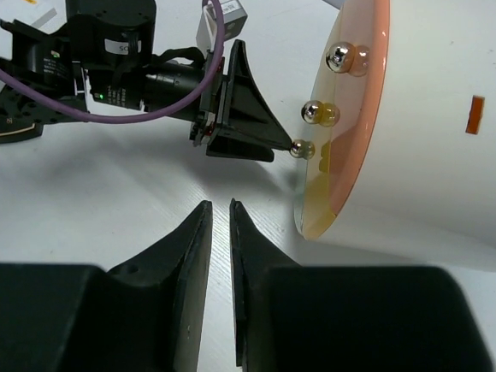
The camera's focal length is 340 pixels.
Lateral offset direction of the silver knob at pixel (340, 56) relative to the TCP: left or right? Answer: Right
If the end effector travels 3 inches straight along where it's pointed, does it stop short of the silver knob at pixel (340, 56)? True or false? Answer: True
